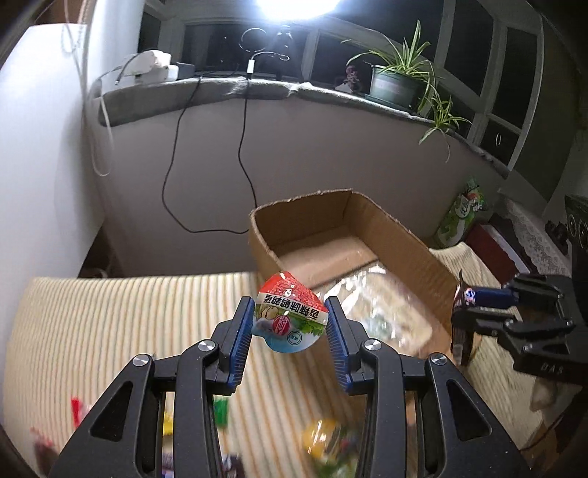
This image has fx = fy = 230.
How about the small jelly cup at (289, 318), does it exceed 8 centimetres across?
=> nope
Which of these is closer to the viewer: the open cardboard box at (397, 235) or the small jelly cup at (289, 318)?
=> the small jelly cup
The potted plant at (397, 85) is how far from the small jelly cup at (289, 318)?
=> ~63.0 centimetres
